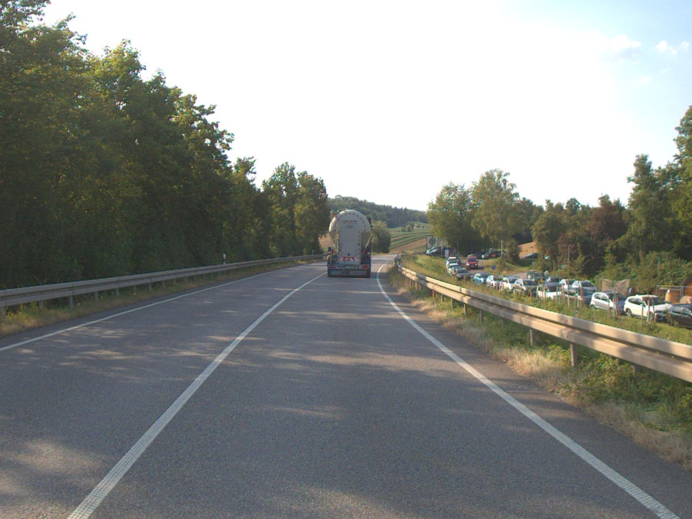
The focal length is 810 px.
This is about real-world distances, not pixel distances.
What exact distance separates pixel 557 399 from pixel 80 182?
23.0 metres

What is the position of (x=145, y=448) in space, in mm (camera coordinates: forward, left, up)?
(6382, 1582, -1424)

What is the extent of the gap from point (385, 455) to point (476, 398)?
9.22 feet

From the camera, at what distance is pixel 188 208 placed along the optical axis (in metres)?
44.1

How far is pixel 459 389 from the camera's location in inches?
373

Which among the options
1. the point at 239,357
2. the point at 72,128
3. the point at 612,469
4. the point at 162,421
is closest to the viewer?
the point at 612,469

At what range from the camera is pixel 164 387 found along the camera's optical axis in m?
9.31

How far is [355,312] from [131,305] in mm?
6437

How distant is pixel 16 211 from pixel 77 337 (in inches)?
457

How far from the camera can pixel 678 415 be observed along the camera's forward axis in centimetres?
732

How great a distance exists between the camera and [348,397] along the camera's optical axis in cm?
876

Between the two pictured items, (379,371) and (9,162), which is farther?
(9,162)

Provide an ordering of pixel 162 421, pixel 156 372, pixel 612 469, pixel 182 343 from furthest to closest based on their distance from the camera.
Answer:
pixel 182 343 > pixel 156 372 > pixel 162 421 > pixel 612 469

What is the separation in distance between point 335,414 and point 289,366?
3.35 metres

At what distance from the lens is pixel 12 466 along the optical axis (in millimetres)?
5817

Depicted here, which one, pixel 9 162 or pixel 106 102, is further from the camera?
pixel 106 102

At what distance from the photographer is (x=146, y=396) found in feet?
28.3

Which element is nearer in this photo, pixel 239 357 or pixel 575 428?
pixel 575 428

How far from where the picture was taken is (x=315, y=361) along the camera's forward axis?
466 inches

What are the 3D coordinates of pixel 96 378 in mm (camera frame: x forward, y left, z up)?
(9901, 3056, -1388)

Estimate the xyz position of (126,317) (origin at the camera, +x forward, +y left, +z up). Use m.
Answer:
(18.59, 5.06, -1.28)

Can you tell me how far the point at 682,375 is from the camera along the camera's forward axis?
24.4 feet

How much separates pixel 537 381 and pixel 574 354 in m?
0.94
